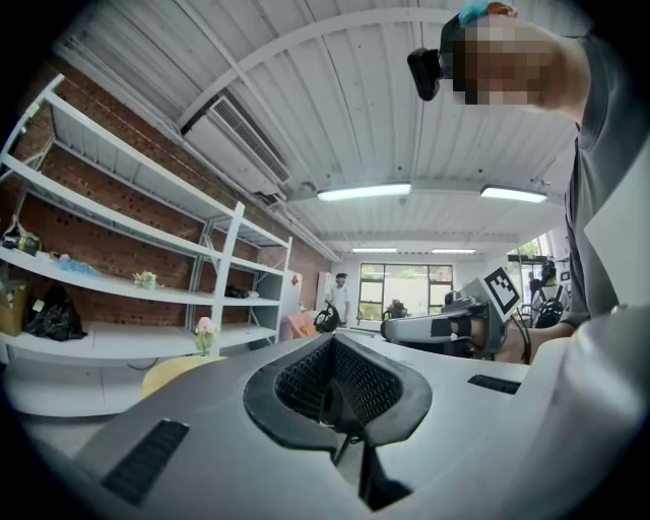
What's the length of the vector from the flowers located at [205, 326] to pixel [346, 217]? Roughly is fine.
Answer:
Approximately 3.2 m
What distance separates pixel [434, 286] from the camera? Roughly is fine.
Answer:
Approximately 4.9 m
Does the gap between the lens and the flowers located at [205, 326] exceed 0.4 m? Yes or no?
Answer:
Yes
Pixel [354, 311] is further than pixel [225, 244] by how much? Roughly is fine.
Answer:
Approximately 4.3 m
What distance separates pixel [391, 201] from the camera? Roughly is fine.
Answer:
Approximately 2.6 m
